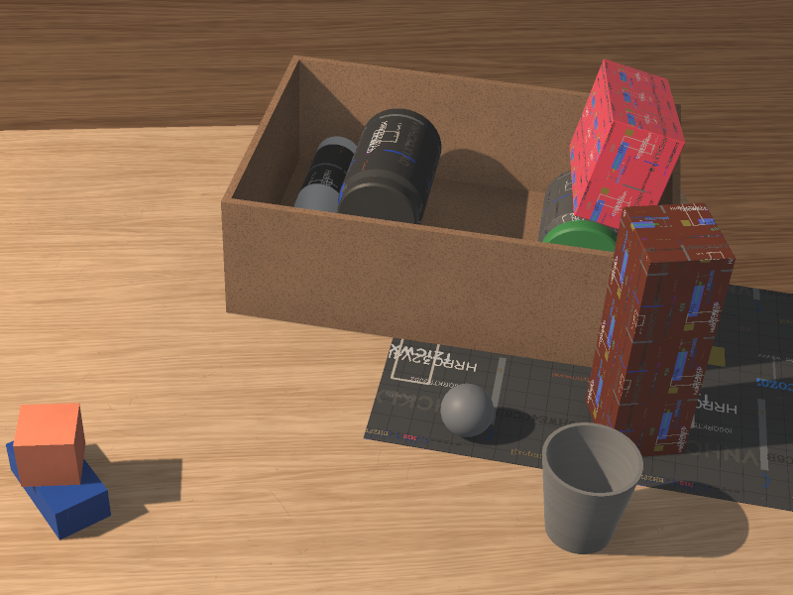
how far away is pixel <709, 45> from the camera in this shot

~319.3 cm

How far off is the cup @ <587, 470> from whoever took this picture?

~96.9 cm

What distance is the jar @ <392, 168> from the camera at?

~114.4 cm

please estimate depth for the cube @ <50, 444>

~91.5 cm

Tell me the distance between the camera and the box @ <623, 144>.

~105.5 cm

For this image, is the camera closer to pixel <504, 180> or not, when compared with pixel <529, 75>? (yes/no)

yes

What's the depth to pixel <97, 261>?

~119.5 cm

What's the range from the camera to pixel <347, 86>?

~127.4 cm

